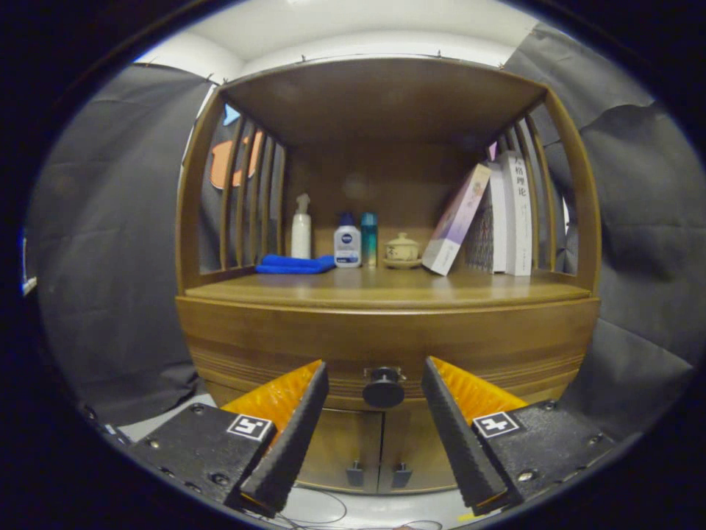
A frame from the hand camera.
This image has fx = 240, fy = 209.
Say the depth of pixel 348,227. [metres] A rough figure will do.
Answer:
0.53
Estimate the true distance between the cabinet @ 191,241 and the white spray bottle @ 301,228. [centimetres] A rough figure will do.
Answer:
30
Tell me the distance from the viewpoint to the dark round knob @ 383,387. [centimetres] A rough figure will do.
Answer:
17
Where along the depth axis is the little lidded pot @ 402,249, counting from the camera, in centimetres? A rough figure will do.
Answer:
48
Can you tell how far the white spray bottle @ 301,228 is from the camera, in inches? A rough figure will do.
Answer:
21
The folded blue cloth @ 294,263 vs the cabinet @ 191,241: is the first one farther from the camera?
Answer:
Yes.
